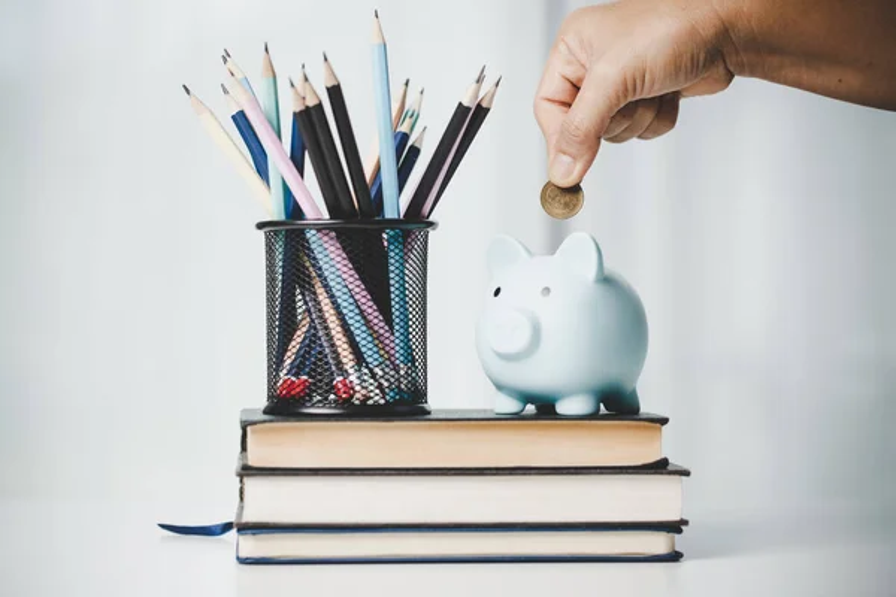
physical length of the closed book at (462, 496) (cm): 20.9
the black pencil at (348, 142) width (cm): 0.7
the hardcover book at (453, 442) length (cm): 19.8
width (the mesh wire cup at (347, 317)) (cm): 8.0
